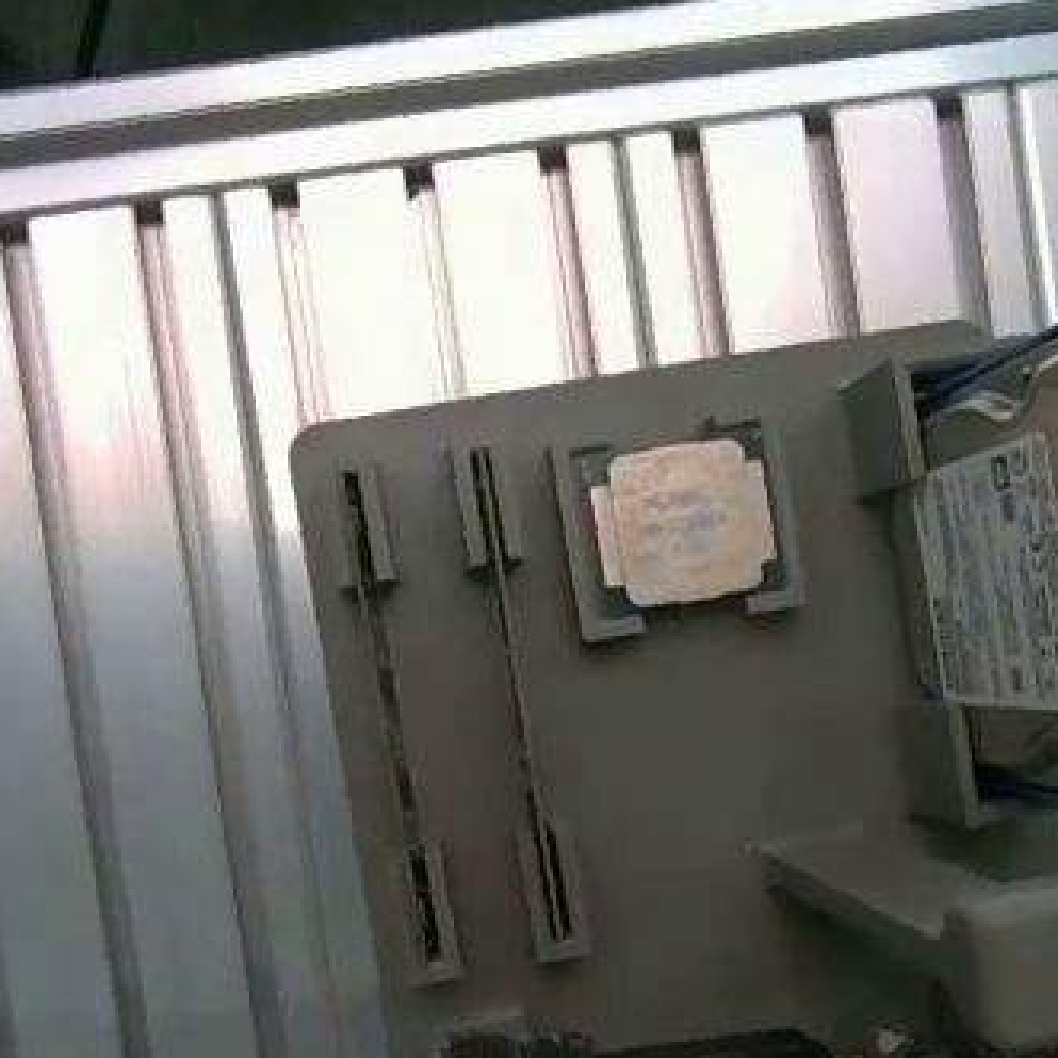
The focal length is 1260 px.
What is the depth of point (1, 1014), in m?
0.37
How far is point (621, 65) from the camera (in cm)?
37.0
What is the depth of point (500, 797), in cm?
36.4
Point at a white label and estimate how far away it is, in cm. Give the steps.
Position in the image: (1005, 628)
Edge pixels: (976, 455), (1015, 704)
Span in the image = √((1015 − 976)² + (704 − 455)²) = 252 px
Real span ≈ 6.1 cm
Depth = focal length × real span / span in the image = 1260 × 6.1 / 252 = 30.5 cm
